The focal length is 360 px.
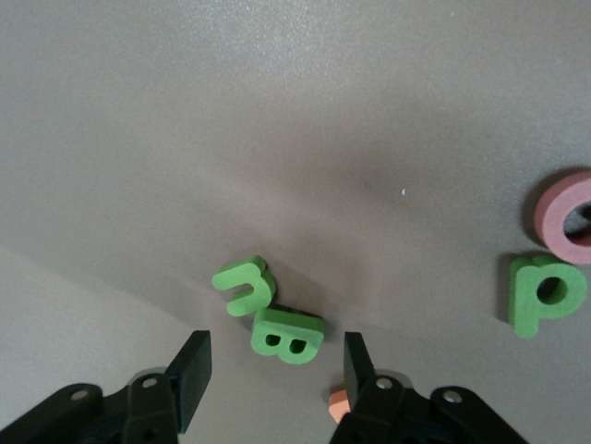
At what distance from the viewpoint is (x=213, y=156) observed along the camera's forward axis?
14.8 centimetres

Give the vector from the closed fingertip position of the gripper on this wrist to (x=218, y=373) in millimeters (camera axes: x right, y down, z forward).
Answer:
(-32, 16, 26)

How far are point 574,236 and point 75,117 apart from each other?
209mm

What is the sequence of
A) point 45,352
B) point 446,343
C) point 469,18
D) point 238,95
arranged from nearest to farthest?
point 469,18 < point 238,95 < point 446,343 < point 45,352

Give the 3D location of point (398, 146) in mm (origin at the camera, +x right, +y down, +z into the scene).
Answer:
(38, -30, 135)

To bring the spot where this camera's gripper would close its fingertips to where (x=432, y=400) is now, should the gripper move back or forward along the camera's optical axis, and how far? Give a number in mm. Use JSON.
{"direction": "back", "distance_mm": 60}

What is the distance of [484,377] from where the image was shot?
0.17 metres

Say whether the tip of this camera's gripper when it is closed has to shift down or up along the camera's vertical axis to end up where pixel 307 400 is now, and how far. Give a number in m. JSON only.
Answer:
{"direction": "down", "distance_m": 0.029}

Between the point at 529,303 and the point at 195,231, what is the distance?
0.14 m

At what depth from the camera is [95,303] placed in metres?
0.19

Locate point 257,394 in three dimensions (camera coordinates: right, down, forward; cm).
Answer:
(-2.2, 9.0, 19.1)

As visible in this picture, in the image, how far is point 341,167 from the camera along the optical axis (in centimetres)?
14.2

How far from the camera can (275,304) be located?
16.9 centimetres

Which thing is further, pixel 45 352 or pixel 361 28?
pixel 45 352

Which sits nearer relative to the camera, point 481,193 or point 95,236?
point 481,193

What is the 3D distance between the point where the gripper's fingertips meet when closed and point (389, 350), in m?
0.05

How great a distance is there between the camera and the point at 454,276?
0.492ft

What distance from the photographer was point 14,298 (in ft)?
0.64

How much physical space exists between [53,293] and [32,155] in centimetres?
7.4

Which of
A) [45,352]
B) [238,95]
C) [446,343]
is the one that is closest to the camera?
[238,95]

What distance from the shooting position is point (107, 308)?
0.611ft

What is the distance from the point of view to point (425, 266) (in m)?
0.15

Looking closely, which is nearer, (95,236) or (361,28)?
(361,28)

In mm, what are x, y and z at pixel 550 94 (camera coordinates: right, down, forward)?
(86, -45, 122)

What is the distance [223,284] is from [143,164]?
0.206ft

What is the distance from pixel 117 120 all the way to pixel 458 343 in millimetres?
178

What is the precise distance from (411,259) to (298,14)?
10.4 centimetres
